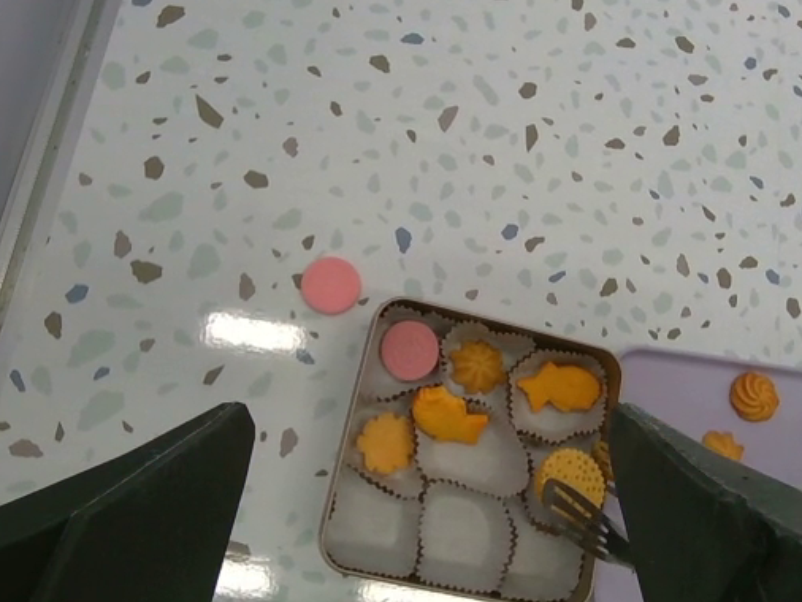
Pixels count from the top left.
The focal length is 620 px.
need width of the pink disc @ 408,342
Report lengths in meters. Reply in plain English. Something like 0.042 m.
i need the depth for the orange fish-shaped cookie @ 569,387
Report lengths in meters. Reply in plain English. It's 0.469 m away.
